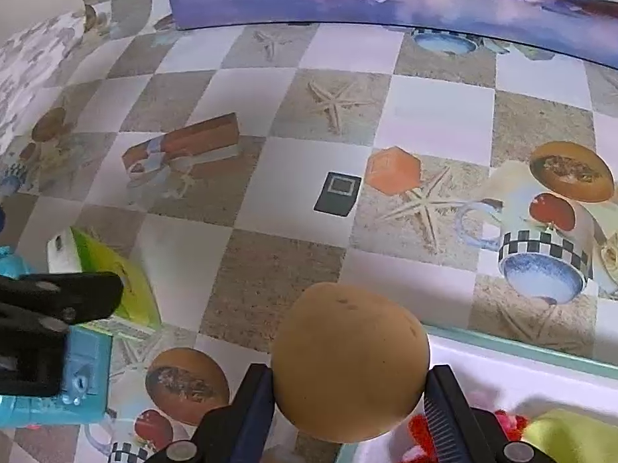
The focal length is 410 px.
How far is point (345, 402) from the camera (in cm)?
11.0
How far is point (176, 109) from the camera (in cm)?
26.6
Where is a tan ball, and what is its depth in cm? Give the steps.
Location: (350, 354)
Edge pixels: (276, 336), (419, 396)
Size in pixels = √((419 - 276)² + (396 - 336)²) = 155 px
True size ≈ 4.6 cm
Distance from the camera = focal length × true size / size in pixels = 410 × 4.6 / 155 = 12.2 cm
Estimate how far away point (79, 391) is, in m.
0.170
